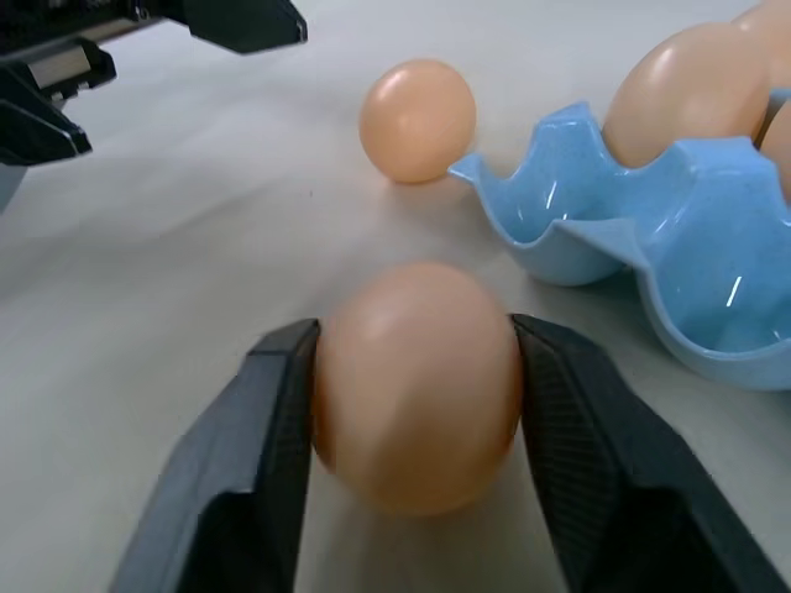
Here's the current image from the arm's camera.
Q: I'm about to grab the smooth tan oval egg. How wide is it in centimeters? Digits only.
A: 3.7
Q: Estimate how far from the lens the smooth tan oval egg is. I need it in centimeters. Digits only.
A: 8.0
